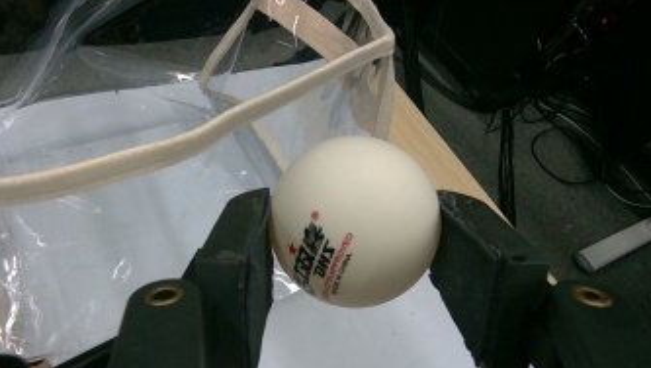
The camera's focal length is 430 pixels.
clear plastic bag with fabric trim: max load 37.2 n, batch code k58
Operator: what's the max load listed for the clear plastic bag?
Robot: the bag's max load is listed as 37.2 n.
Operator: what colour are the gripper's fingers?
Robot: the gripper's fingers are black.
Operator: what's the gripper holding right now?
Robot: a ping pong ball
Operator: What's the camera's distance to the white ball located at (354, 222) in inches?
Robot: 2.9
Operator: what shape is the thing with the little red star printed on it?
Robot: round, like a sphere
